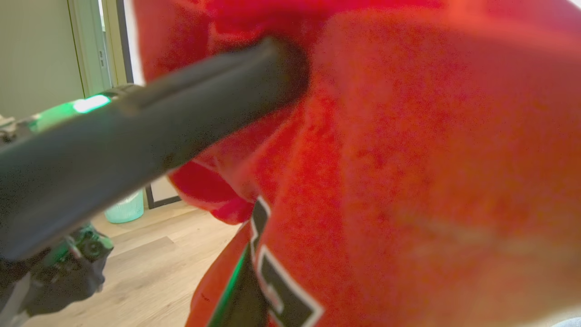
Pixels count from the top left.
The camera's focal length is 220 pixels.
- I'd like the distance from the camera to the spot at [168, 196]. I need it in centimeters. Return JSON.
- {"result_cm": 143.4}
